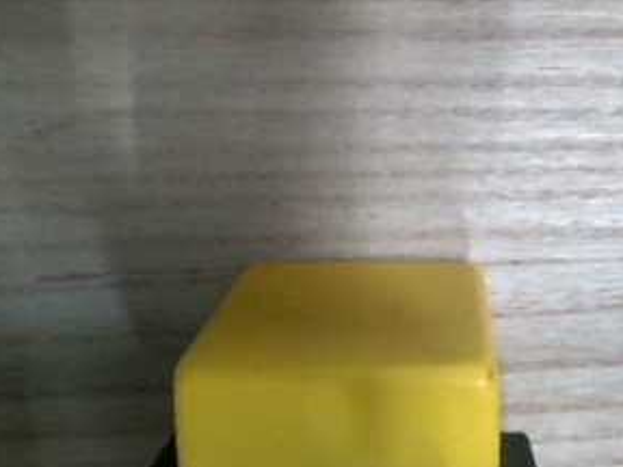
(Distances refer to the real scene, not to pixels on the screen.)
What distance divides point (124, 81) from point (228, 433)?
72mm

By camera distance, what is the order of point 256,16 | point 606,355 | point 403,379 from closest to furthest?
point 403,379, point 256,16, point 606,355

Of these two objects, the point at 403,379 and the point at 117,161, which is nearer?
the point at 403,379

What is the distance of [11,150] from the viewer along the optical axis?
0.552ft

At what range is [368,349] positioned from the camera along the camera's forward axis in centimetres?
13.1

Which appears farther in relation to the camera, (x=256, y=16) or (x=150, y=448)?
(x=150, y=448)

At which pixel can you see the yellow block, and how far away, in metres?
(342,446), 0.127 metres

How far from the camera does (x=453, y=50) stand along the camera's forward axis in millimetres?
158

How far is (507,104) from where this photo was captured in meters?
0.161

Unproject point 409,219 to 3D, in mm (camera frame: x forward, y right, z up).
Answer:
(170, 20, 3)

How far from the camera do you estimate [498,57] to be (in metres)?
0.158

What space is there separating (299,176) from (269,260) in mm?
19

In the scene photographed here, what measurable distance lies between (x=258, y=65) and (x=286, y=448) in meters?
0.072

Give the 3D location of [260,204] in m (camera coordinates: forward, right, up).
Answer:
(0.170, -0.010, 0.006)

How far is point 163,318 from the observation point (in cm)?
17.9

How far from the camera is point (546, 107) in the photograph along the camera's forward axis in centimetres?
16.1

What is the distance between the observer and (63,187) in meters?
0.170

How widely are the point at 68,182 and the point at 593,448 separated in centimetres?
12.7
